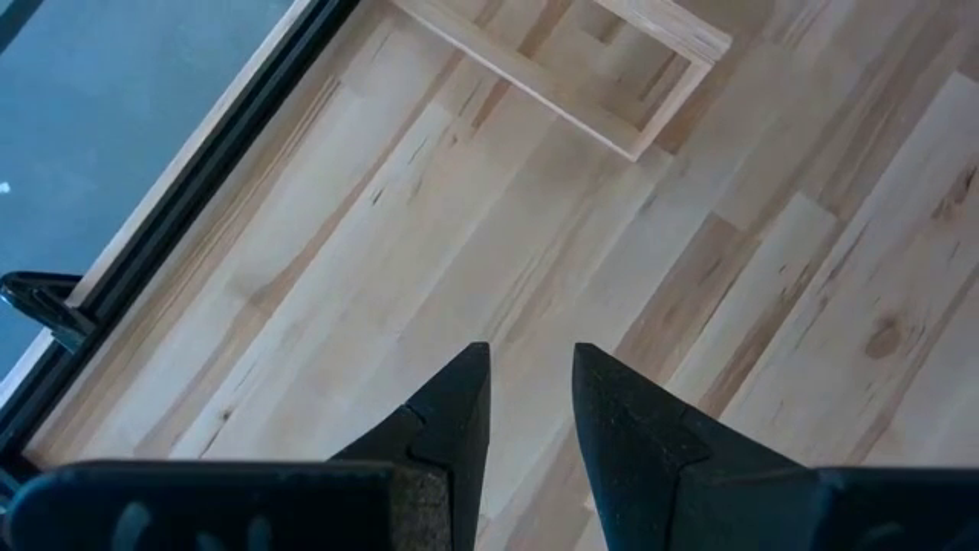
Prompt: What lateral offset do the fingertips have to make up to be aligned with the black frame rail at (32, 403)? (in inches) Use signs: + is right.
Response: -13.8

Prompt: How far in the gripper's pointing direction does the black frame rail at (32, 403) lie beyond the fingertips? (in inches)
Response: 8.3

Prompt: In camera terms, does the TCP go up or down to point at the black frame rail at (32, 403)?
Response: down

